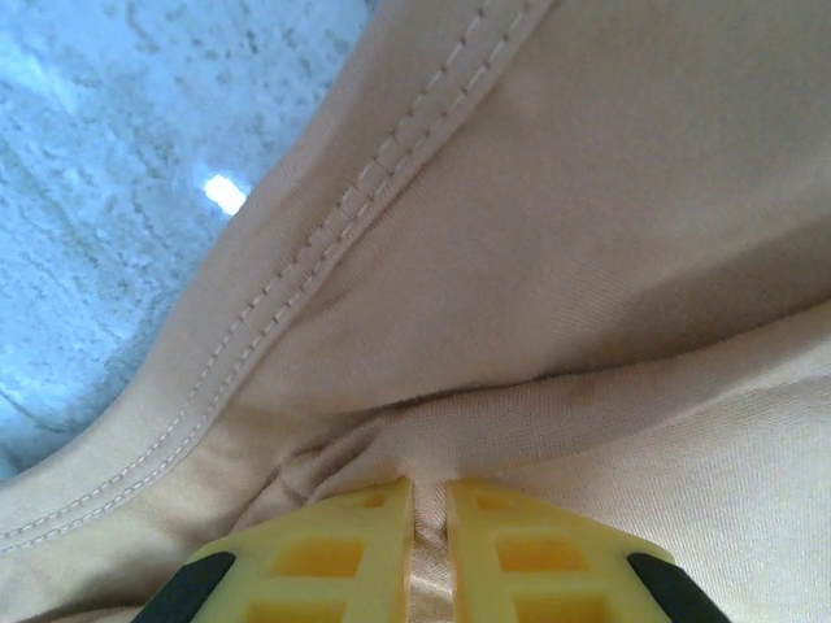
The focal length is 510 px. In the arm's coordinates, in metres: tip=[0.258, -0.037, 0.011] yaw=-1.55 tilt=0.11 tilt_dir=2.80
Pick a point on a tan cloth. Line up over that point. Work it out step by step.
Tan cloth: pixel (566, 305)
Where the gripper would land: (429, 503)
Offset right in the image ≈ 0.019 m
Offset up in the image ≈ 0.043 m
Image right, in the arm's axes = (cos(yaw), sin(yaw)) = (cos(-1.55), sin(-1.55)) = (0.021, -1.000)
Image up, in the arm's axes = (-sin(yaw), cos(yaw)) = (1.000, 0.021)
Move = offset right · image right + offset up · image up = 0.019 · (0.021, -1.000) + 0.043 · (1.000, 0.021) = (0.043, -0.018) m
New position = tip + move = (0.258, -0.037) + (0.043, -0.018) = (0.301, -0.055) m
Distance to move = √(0.043² + (-0.018)²) = 0.047 m
Lined up already (within 0.02 m)? 0.047 ≥ 0.02, so no
